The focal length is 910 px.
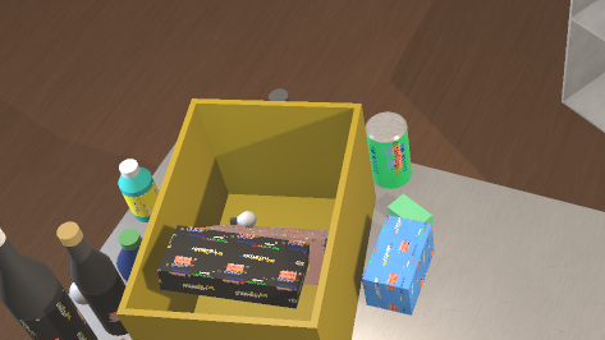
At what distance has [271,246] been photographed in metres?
1.23

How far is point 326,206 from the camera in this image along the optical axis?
4.932ft

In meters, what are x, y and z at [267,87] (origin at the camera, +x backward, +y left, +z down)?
(-2.919, 0.108, -0.260)

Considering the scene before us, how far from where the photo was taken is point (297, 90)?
9.483 ft

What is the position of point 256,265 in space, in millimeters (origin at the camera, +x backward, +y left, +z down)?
(-1203, 61, 125)

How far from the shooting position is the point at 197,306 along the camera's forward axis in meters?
1.42

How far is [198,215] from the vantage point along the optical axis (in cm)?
141.8

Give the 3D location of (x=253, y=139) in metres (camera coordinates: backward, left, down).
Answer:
(-1.433, 0.075, -0.046)

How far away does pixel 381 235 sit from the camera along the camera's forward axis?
4.461ft

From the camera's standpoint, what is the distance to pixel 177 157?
132.5 centimetres

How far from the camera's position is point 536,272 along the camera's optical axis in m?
1.36

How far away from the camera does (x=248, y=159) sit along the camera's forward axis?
1472 millimetres
